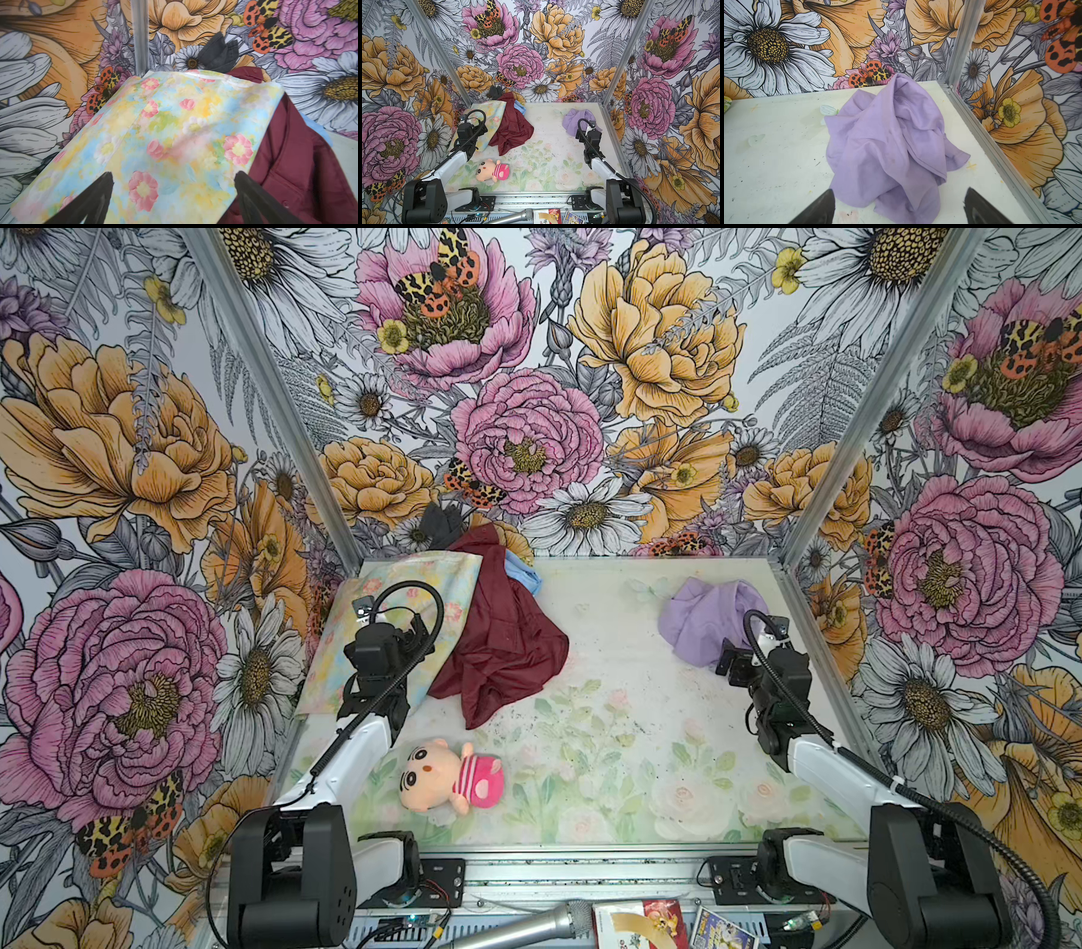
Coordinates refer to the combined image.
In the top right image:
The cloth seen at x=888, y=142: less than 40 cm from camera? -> yep
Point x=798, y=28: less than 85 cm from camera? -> yep
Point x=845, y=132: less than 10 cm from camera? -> nope
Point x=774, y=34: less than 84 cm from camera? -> yep
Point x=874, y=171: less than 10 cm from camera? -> nope
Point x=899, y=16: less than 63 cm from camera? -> yep
